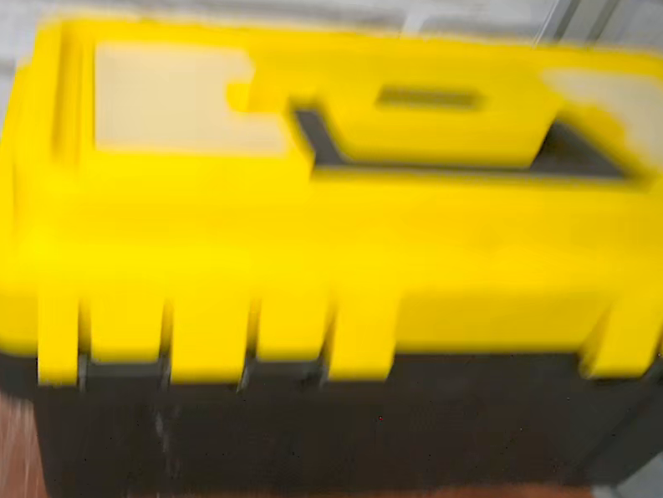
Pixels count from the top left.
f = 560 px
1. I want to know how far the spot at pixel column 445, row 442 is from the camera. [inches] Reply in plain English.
Estimated at 11.3 in.
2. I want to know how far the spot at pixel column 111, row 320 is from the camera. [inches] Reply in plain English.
Estimated at 6.3 in.
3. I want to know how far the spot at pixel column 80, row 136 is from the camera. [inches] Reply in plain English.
Estimated at 6.6 in.
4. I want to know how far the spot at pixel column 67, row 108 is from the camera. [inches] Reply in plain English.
Estimated at 7.3 in.
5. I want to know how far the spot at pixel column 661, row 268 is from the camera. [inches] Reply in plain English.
Estimated at 9.3 in.
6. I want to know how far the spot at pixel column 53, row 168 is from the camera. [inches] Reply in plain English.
Estimated at 5.9 in.
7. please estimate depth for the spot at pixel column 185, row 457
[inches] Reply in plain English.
9.6 in.
